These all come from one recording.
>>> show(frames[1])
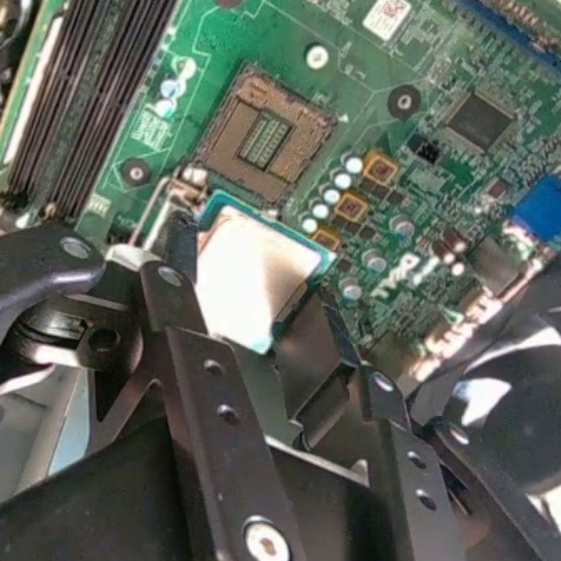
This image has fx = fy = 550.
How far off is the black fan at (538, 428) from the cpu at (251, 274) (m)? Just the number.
0.097
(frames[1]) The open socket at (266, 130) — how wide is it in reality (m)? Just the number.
0.040
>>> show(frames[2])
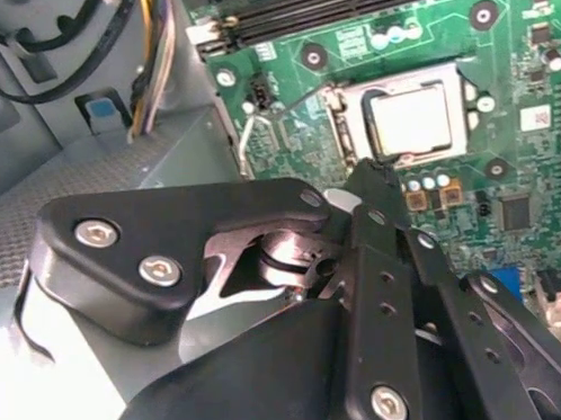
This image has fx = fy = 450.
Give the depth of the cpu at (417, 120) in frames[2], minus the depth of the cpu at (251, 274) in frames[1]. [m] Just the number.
0.062
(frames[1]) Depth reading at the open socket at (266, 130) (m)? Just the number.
0.208
